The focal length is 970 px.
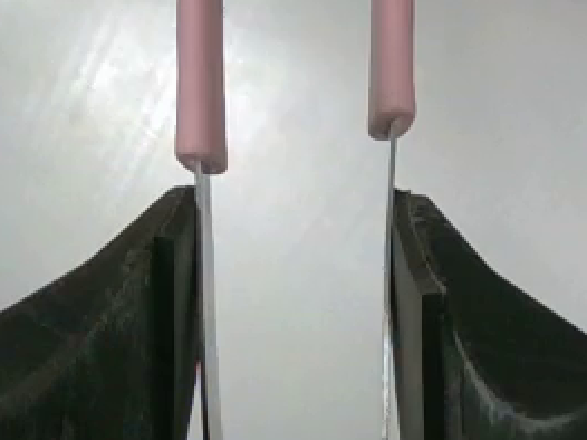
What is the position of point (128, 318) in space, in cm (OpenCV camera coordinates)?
(-1.6, 0.9, 9.7)

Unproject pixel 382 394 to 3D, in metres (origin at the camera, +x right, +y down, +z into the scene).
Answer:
(0.031, 0.059, 0.342)

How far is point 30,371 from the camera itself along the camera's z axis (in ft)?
0.269

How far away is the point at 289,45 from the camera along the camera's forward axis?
0.305m

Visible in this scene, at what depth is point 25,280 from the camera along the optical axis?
35.5 cm

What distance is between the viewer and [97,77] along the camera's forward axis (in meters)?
0.322

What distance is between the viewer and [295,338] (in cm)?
34.2

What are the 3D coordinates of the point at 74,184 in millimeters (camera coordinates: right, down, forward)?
(-75, -13, 338)

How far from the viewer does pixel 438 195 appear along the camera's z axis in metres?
0.314

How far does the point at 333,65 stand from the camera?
30.5 cm

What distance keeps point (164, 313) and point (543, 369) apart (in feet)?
0.157

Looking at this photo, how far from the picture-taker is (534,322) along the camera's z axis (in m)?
0.092

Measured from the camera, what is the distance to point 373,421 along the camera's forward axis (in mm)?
348

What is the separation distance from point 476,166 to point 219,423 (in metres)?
0.133
